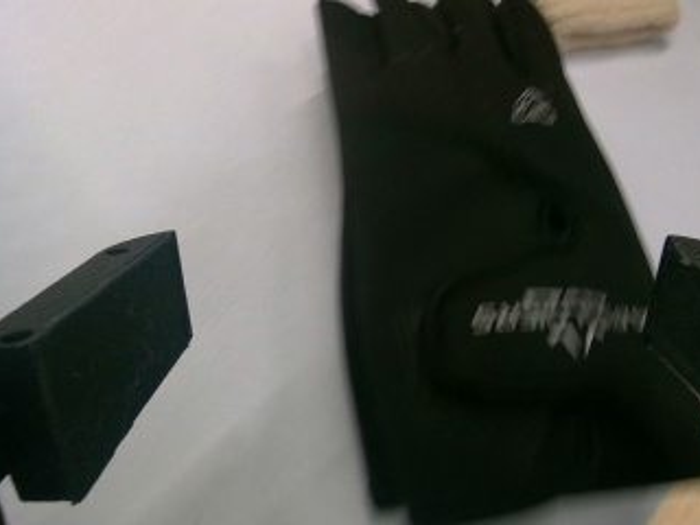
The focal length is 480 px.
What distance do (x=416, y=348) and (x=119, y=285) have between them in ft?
0.267

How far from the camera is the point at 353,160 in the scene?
171 millimetres

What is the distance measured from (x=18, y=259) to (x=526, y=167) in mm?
175

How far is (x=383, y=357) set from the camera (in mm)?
136

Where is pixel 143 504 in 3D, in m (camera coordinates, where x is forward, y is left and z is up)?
(0.134, 0.056, -0.066)

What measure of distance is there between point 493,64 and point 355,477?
0.165m

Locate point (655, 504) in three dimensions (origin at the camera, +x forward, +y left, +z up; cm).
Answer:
(13.3, -9.1, -7.2)

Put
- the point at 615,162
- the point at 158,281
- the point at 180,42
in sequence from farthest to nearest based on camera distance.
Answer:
the point at 180,42 > the point at 615,162 > the point at 158,281

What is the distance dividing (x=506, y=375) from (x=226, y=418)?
8.2cm

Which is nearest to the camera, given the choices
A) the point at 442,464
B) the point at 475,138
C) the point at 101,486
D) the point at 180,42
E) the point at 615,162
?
the point at 442,464

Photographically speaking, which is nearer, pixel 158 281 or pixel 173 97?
pixel 158 281

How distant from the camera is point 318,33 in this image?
0.727 ft

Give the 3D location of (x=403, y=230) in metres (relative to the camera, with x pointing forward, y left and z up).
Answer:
(0.153, -0.018, 0.010)

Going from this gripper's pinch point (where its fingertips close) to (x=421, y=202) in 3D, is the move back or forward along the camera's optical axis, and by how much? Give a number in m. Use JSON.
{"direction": "forward", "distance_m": 0.053}

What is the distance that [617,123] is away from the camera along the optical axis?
0.200m

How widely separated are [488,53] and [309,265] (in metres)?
0.119

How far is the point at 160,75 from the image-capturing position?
0.206 metres

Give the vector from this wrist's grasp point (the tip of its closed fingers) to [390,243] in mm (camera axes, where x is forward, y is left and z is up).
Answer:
(44, 0, 1)

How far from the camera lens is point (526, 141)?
0.170 metres

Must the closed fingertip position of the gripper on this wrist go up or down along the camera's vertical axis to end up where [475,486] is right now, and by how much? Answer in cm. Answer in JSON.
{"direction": "down", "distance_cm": 5.6}

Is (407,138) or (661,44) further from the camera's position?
(661,44)

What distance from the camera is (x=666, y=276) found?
77mm

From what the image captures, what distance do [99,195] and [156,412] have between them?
0.083 meters

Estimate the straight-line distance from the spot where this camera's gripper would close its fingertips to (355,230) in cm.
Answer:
5.5

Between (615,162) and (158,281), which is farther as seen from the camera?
(615,162)

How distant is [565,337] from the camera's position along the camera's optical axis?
0.425 ft

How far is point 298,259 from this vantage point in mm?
168
